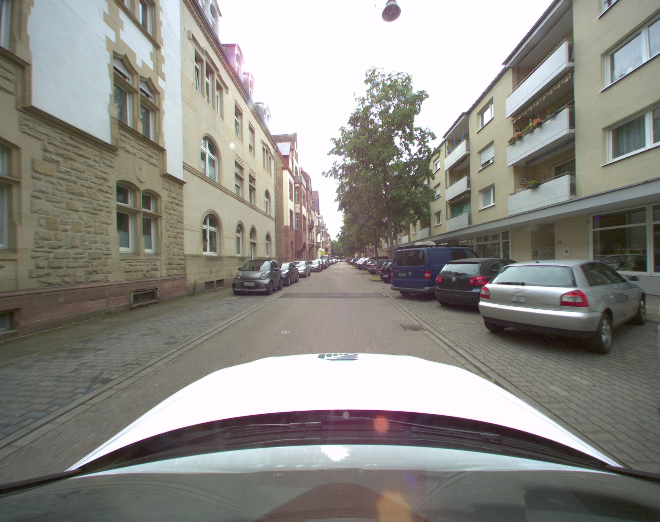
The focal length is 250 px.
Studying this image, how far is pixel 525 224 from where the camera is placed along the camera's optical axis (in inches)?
517

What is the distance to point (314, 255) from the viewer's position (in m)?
56.3

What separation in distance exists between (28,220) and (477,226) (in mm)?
18398

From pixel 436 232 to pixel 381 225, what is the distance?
5.81m

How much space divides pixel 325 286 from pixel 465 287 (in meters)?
8.53

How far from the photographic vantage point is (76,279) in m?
5.86

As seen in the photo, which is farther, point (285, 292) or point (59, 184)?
point (285, 292)

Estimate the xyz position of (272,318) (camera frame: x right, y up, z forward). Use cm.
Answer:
(-162, -152, 644)

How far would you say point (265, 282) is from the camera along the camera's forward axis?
34.8 feet

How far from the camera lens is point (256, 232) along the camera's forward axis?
18353 mm

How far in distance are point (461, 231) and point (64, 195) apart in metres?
19.3

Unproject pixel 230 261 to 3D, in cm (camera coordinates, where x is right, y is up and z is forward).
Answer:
(-583, -11, 1387)

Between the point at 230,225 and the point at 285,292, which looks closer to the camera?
the point at 285,292

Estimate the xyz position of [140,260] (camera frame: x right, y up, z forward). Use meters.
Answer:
(-6.09, -0.02, 7.74)

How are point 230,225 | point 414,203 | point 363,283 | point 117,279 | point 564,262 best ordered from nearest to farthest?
1. point 564,262
2. point 117,279
3. point 230,225
4. point 363,283
5. point 414,203

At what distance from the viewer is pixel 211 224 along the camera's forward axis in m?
14.0

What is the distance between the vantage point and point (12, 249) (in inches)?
192

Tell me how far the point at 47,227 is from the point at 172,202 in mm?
4135

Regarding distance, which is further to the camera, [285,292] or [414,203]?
[414,203]

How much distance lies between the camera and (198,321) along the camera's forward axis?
6169mm

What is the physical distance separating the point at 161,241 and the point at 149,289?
173 cm

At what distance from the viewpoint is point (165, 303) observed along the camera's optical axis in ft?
27.6

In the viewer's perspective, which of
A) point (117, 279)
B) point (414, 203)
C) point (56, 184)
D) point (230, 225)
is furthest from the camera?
point (414, 203)
